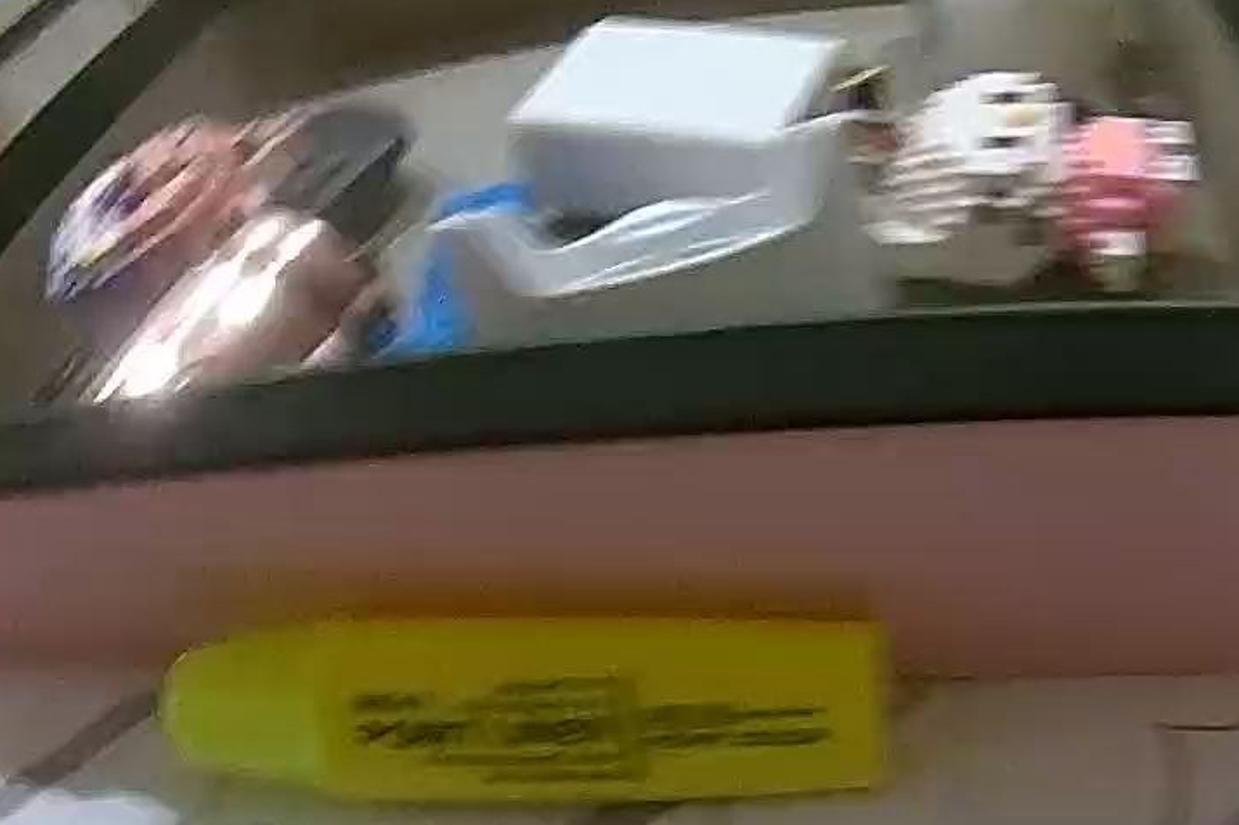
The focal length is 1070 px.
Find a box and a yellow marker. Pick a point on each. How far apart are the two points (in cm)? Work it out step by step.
Box: pixel (662, 546), depth ≈ 11.6 cm
Yellow marker: pixel (532, 711), depth ≈ 12.6 cm
Gap across the image ≈ 2.5 cm
Depth gap = 12.6 - 11.6 = 1.0 cm
Total distance = √(gap across the image² + depth gap²) = √(2.5² + 1.0²) = 2.7 cm
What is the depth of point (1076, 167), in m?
0.152
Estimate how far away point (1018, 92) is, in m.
0.162
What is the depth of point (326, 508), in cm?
11.6
